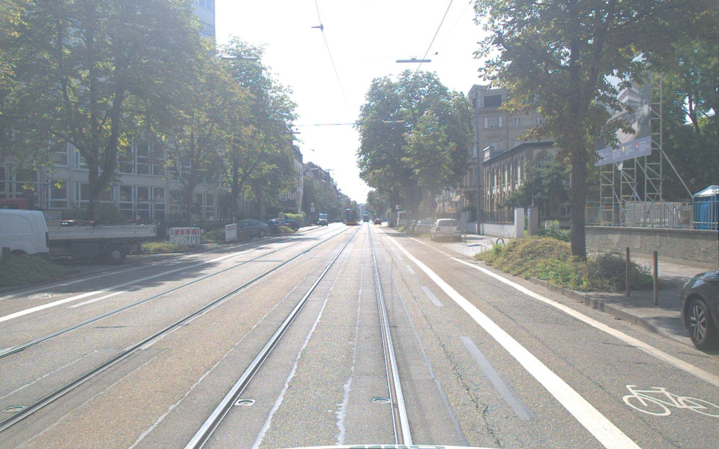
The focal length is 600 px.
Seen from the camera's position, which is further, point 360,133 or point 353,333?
point 360,133

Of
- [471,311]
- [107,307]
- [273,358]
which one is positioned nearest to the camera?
[273,358]

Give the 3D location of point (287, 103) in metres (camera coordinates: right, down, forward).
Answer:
(-6.75, -9.69, 52.17)

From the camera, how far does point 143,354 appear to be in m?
7.12

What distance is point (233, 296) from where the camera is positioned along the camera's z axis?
40.1 ft

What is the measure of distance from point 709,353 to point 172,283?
1151 cm

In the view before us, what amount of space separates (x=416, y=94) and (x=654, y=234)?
1809 inches

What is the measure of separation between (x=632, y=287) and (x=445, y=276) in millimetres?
4909

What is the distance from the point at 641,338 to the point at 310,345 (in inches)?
180

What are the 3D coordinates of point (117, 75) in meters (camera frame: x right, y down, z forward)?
(-8.57, -4.79, 20.94)

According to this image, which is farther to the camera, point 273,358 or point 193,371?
point 273,358

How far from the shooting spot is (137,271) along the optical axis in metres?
19.0

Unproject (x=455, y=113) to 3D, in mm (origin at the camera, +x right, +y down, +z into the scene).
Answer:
(9366, -10618, 62889)

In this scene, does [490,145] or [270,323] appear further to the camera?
[490,145]

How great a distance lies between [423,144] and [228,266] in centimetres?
2803

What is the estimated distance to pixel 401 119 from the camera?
192ft

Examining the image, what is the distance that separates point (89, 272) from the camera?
1806 cm

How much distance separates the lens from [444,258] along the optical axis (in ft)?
77.2

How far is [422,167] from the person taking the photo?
160 ft

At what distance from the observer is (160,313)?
1020 centimetres

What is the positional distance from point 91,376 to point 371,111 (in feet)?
187

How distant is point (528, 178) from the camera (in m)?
51.3

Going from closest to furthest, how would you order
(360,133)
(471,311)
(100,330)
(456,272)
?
1. (100,330)
2. (471,311)
3. (456,272)
4. (360,133)
